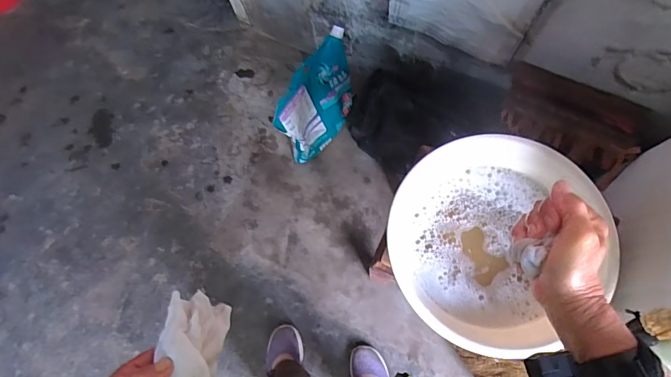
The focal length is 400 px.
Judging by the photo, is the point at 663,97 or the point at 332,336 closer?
the point at 663,97

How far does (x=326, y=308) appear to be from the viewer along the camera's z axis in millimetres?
1198

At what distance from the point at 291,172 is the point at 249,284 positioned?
0.374 meters

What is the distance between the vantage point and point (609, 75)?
884 mm

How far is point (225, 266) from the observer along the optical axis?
125.7 cm

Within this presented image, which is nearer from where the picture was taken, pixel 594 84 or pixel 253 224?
pixel 594 84

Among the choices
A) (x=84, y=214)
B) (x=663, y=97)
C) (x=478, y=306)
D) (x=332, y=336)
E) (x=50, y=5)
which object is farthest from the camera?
(x=50, y=5)

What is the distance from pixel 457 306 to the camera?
0.650 m

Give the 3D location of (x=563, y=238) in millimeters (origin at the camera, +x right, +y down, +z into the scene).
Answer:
(196, 43, 345)

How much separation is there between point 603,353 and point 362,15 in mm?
984

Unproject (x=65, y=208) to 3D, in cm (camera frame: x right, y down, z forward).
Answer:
(-90.8, 6.7, 134.4)

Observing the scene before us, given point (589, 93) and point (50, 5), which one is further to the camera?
point (50, 5)

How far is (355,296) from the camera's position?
120.1 cm

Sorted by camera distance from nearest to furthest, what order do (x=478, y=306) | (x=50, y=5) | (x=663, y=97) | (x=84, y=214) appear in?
(x=478, y=306) → (x=663, y=97) → (x=84, y=214) → (x=50, y=5)

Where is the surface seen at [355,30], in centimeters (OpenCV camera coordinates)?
(5.9, -46.3, 117.4)

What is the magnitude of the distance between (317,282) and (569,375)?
94.3 cm

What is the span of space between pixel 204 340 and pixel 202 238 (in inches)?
37.67

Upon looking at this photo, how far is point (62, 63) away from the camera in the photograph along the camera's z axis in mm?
1494

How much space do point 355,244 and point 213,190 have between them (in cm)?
50.1

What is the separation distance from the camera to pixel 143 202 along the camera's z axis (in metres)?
1.333

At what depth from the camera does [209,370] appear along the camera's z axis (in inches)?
15.17

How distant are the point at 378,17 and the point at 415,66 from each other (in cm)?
19.7

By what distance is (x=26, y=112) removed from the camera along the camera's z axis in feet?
4.653
